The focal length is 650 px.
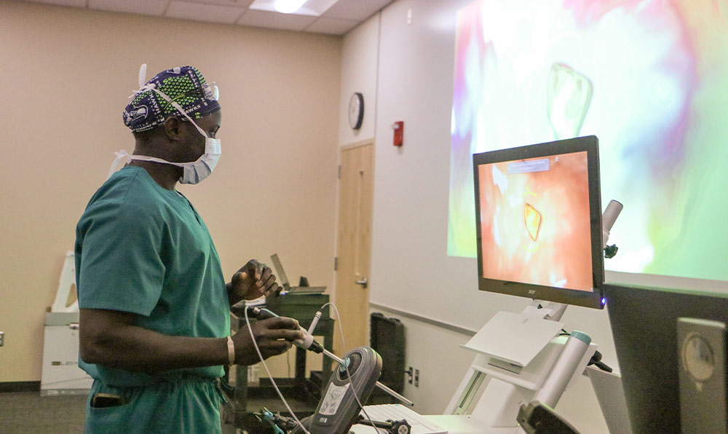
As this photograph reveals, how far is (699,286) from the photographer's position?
2152 millimetres

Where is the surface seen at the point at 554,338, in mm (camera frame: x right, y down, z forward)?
(489, 313, 1657)

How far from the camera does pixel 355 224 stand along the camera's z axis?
5281 millimetres

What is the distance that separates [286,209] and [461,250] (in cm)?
244

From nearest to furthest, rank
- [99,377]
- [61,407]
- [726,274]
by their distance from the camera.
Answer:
1. [99,377]
2. [726,274]
3. [61,407]

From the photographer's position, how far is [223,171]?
551cm

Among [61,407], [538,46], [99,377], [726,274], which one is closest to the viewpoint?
[99,377]

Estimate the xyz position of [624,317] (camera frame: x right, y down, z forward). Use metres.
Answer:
(0.39, 0.15, 0.96)

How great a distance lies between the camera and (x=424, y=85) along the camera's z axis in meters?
4.16

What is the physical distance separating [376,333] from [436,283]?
901 mm

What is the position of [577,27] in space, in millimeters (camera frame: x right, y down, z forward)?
(914, -811, 2760)

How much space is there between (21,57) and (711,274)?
5.08 m

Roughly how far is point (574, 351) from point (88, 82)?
480cm

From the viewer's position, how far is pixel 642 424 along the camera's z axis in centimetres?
93

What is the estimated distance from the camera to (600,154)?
259 centimetres

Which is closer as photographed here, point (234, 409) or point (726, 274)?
point (726, 274)

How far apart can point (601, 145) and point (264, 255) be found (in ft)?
11.8

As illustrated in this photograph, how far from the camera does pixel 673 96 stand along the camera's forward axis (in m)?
2.27

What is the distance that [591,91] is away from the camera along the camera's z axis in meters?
2.66

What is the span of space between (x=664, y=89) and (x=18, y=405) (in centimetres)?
465

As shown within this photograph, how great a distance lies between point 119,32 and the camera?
17.3 feet

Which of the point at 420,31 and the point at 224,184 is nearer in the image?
the point at 420,31

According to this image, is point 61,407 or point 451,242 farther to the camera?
point 61,407
